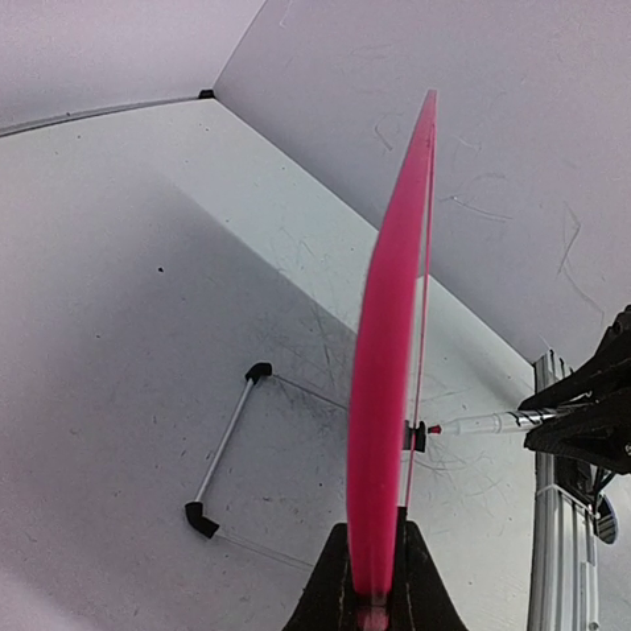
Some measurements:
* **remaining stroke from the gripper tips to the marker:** 94 millimeters
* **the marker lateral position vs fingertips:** Right: 60 millimeters
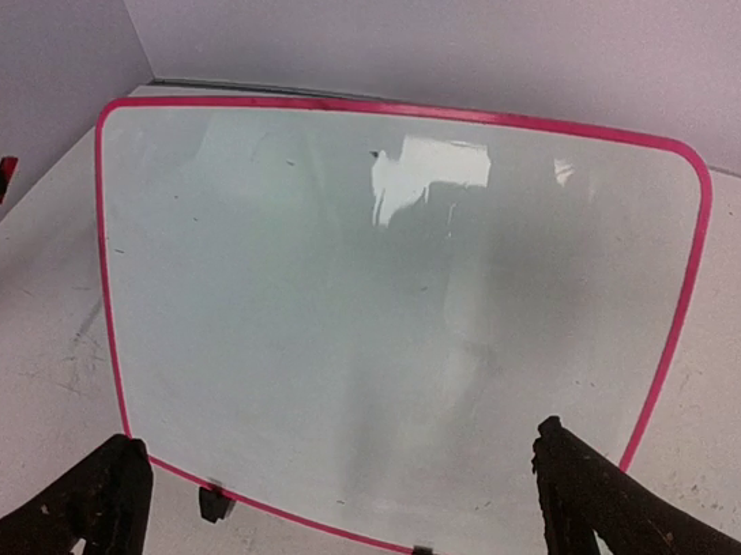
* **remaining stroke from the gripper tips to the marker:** 259 millimeters
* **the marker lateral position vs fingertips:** Left: 279 millimeters
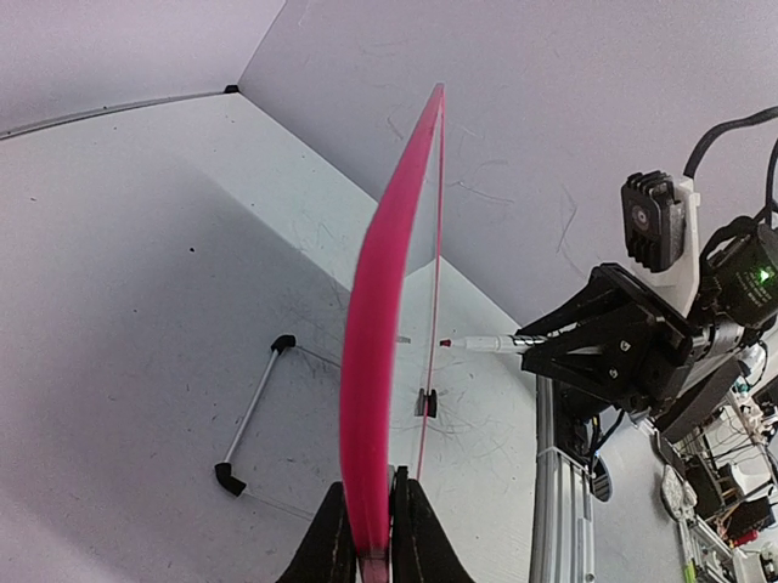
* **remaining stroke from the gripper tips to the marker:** 127 millimeters
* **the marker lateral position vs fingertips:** Right: 69 millimeters
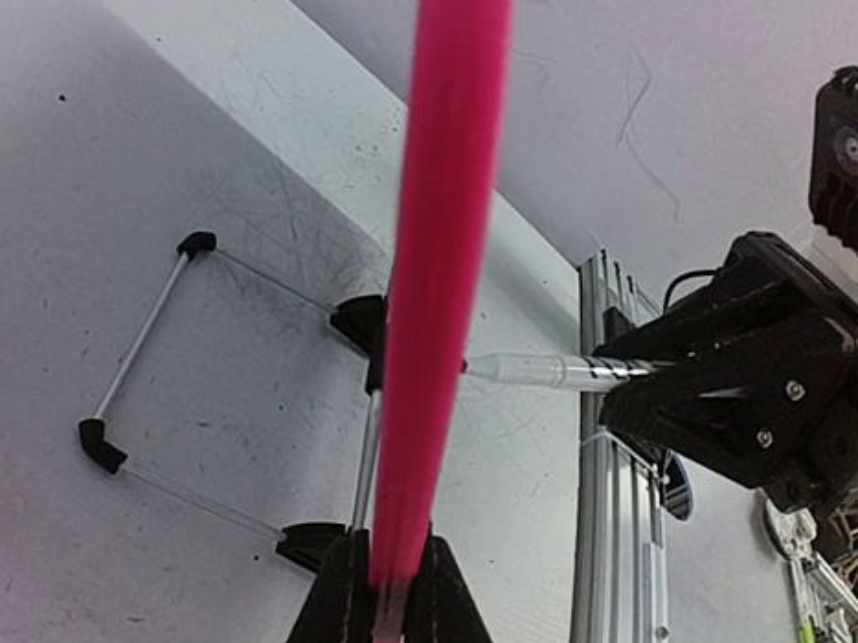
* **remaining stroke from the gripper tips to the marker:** 72 millimeters
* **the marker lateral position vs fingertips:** Right: 43 millimeters
